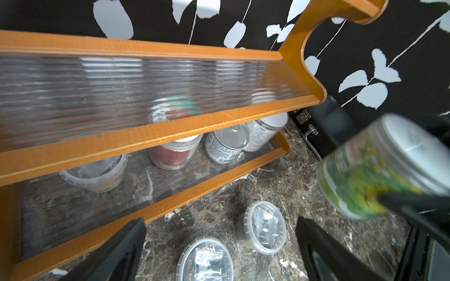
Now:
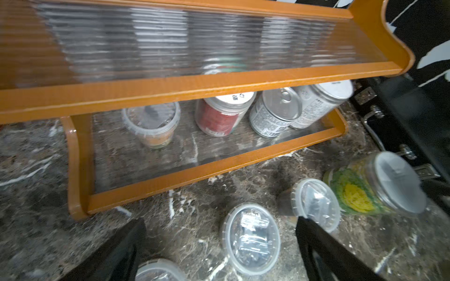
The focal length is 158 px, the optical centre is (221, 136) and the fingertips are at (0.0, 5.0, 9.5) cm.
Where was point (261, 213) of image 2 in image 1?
[216, 245]
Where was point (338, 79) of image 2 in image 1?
[270, 115]
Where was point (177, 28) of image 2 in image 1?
[126, 75]
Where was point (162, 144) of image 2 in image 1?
[110, 187]
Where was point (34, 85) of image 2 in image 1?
out of view
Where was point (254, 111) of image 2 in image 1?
[208, 141]
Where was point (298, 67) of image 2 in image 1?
[237, 107]
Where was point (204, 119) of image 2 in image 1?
[157, 155]
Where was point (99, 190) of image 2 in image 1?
[28, 254]
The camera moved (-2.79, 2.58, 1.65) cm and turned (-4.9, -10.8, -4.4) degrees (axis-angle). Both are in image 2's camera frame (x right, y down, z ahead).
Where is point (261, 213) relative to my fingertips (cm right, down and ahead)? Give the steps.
In image 1: (216, 245)
Lens distortion: small
With the camera's turn undone = (216, 245) rotated by (4.9, 10.8, 4.4) degrees = (238, 227)
Parallax in x = 238 − 261 = -23 px
Pixels from centre = 238 − 221 = 17 px
Depth = (focal length × move right − pixels from centre × move ahead) ÷ parallax = (158 × (-2.79) − 17 × 1.65) ÷ (-23) = (-440.82 − 28.05) ÷ (-23) = -468.87 ÷ (-23) = 20.4 cm
Right of the camera ≈ 5.3 cm
Down from the camera ≈ 9.4 cm
Offset = (right, down, depth) − fingertips = (5.3, 9.4, 20.4) − (0.0, 5.0, 9.5) = (5.3, 4.4, 10.9) cm
Between the fingers? no
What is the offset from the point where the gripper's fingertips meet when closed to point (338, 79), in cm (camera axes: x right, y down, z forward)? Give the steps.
In image 1: (270, 115)
Lens distortion: small
With the camera's turn undone = (270, 115) rotated by (4.9, 10.8, 4.4) degrees = (308, 104)
Parallax in x = 308 − 338 = -30 px
Pixels from centre = 308 − 221 = 87 px
Depth = (focal length × move right − pixels from centre × move ahead) ÷ parallax = (158 × (-2.79) − 87 × 1.65) ÷ (-30) = (-440.82 − 143.55) ÷ (-30) = -584.37 ÷ (-30) = 19.5 cm
Right of the camera ≈ 14.6 cm
Down from the camera ≈ -6.6 cm
Offset = (right, down, depth) − fingertips = (14.6, -6.6, 19.5) − (0.0, 5.0, 9.5) = (14.6, -11.6, 10.0) cm
Between the fingers? no
